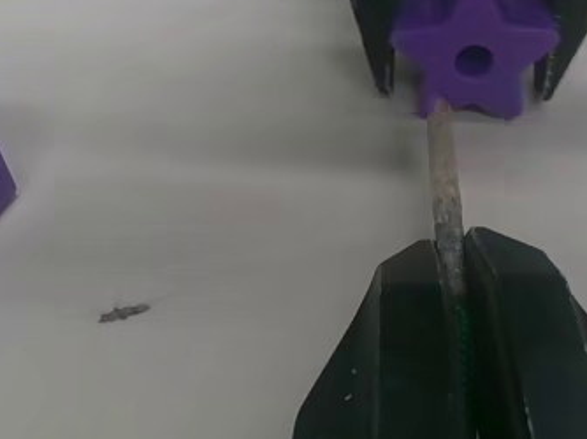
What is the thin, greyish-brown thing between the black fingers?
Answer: It looks like a thin, worn rod or stick.
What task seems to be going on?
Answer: Two grippers seem to be bringing a thin rod and a block with a hole together, perhaps to insert the rod.
Distance from camera to the spot at pixel (326, 115) minus distance to the spot at pixel (234, 339): what is it? No need to be exact.
Answer: Roughly 4 cm
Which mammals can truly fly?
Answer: Bats
Is the purple star-shaped block located at (475, 43) or the spot at pixel (331, 417) the nearer one?
Answer: The spot at pixel (331, 417)
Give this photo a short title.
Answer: Robot grippers with rod and purple star
Judging from the image, how far is the spot at pixel (348, 132) from the purple star-shaped block located at (475, 43)? No need to be exact.
Answer: Roughly 3 cm
